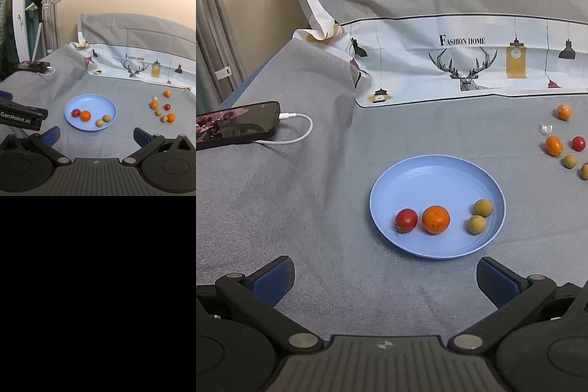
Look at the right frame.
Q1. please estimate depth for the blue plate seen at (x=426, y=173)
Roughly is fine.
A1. 18 inches

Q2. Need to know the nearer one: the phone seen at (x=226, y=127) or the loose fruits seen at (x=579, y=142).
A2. the phone

